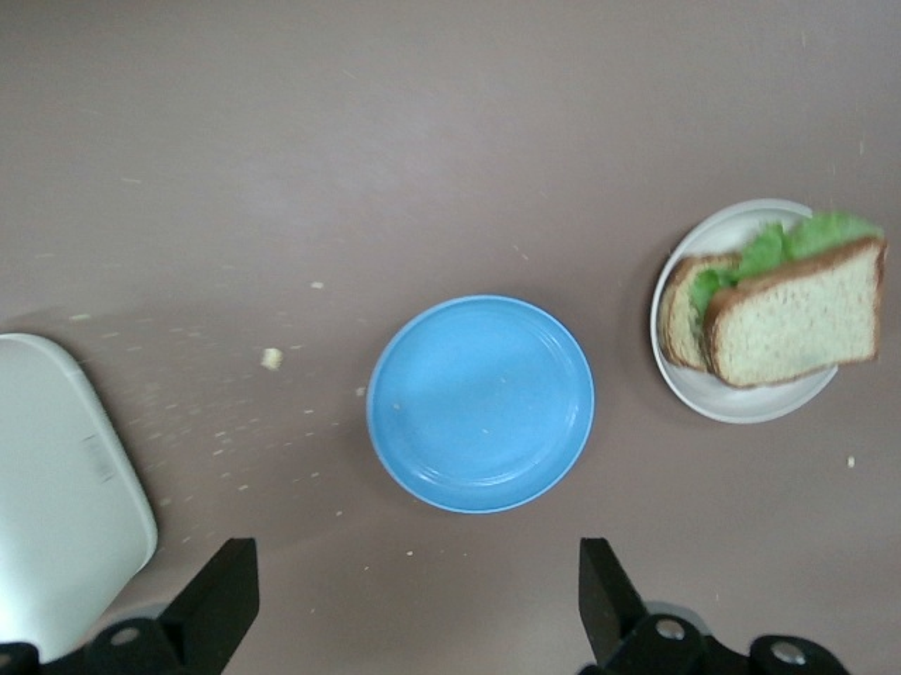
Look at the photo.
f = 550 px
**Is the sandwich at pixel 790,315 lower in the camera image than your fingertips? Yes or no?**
no

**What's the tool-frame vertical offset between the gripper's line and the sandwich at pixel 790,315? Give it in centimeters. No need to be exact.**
up 6

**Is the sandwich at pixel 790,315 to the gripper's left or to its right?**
right

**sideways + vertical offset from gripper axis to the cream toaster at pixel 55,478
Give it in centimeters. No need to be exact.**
left 27, down 5

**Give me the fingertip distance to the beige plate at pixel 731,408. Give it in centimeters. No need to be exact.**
44

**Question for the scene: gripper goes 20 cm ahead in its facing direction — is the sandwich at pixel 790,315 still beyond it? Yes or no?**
yes

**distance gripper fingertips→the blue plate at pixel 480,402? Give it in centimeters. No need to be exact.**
33

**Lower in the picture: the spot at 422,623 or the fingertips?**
the spot at 422,623

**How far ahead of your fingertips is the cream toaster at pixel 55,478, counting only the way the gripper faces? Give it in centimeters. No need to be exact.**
21

